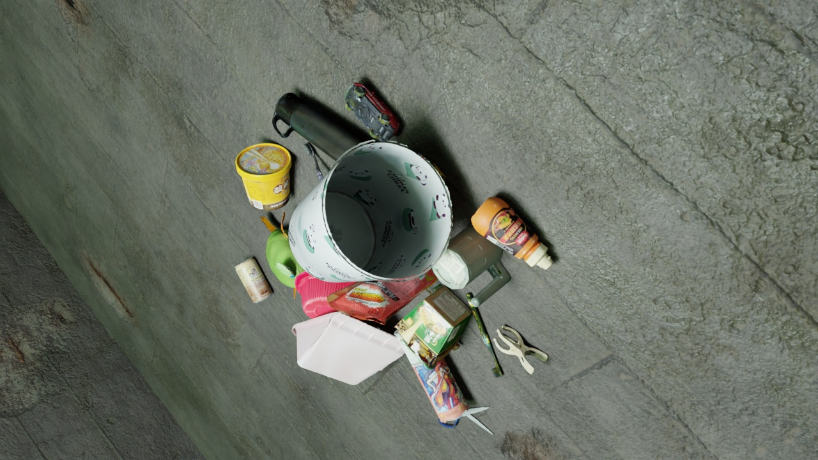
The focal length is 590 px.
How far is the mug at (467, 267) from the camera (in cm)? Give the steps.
Edges: (450, 240), (506, 284)
True span ~ 12.3 cm
Span in pixels = sqrt((506 - 450)**2 + (284 - 240)**2) = 71 px
Distance = focal length * true span / span in pixels = 590 * 12.3 / 71 = 102.2 cm
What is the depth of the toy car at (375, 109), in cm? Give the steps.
Edges: (350, 87), (393, 136)
True span ~ 11.8 cm
Span in pixels = sqrt((393 - 350)**2 + (136 - 87)**2) = 65 px
Distance = focal length * true span / span in pixels = 590 * 11.8 / 65 = 107.1 cm
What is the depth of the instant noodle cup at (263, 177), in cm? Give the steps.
Edges: (266, 142), (266, 211)
True span ~ 15.4 cm
Span in pixels = 211 - 142 = 69 px
Distance = focal length * true span / span in pixels = 590 * 15.4 / 69 = 131.7 cm
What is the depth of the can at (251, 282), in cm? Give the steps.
Edges: (243, 261), (264, 300)
True span ~ 12.1 cm
Span in pixels = sqrt((264 - 243)**2 + (300 - 261)**2) = 44 px
Distance = focal length * true span / span in pixels = 590 * 12.1 / 44 = 162.2 cm
